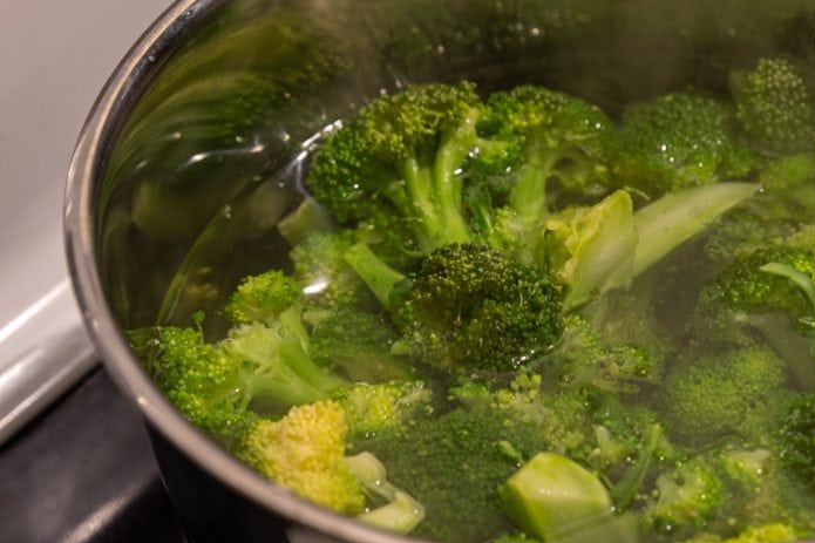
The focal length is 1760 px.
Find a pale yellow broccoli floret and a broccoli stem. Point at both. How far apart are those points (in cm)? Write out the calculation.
Pale yellow broccoli floret: at (307, 455), depth ≈ 30.5 cm
Broccoli stem: at (568, 511), depth ≈ 30.0 cm
Offset across the image ≈ 4.6 cm
Depth offset = 30.5 − 30.0 = 0.5 cm
Straight-line distance = √(offset across the image² + depth offset²) = √(4.6² + 0.5²) = 4.6 cm
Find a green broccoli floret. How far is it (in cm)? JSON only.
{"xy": [411, 163], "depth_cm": 36.5}
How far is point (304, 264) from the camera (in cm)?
35.8
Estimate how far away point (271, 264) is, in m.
0.36
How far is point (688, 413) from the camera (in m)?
0.32
